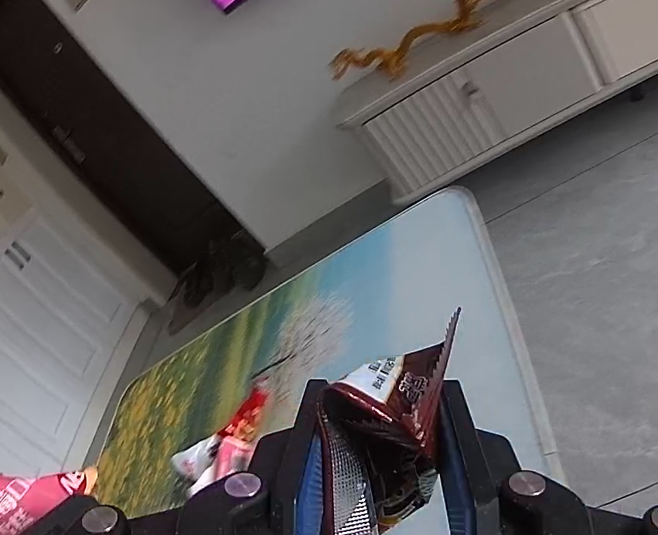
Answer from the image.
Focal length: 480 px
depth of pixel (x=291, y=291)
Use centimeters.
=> I'd say 53.1 centimeters.
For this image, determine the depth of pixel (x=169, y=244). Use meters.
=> 2.571 meters.
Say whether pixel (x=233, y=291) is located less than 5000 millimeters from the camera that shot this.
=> Yep
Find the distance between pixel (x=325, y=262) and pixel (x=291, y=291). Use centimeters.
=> About 5.1 centimeters.
